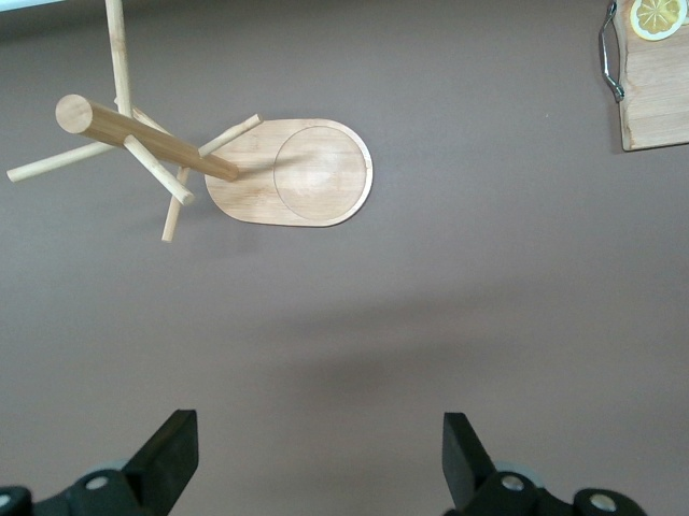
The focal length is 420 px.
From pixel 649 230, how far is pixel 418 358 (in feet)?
1.101

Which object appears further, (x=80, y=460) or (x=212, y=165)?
(x=80, y=460)

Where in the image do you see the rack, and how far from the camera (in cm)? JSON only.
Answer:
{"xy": [151, 137], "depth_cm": 33.0}

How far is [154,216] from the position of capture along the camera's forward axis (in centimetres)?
56.4

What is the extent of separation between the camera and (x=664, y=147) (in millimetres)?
512

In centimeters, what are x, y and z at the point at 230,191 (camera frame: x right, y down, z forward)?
(-15.3, -9.3, 54.5)

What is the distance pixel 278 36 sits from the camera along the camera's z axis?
1.743ft

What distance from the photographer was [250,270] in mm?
563

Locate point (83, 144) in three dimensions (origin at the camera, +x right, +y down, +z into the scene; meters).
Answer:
(-0.357, -0.160, 0.558)

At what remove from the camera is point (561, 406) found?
551mm

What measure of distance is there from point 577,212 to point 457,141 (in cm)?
17.8

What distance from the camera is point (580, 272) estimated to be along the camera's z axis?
1.750 ft

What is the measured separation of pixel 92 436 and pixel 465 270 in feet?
1.907

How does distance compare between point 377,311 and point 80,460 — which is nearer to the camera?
point 377,311

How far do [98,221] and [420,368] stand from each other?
1.584 ft

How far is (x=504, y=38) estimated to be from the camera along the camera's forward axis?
20.21 inches

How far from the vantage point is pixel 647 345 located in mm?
536

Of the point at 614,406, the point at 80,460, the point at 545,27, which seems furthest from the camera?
the point at 80,460
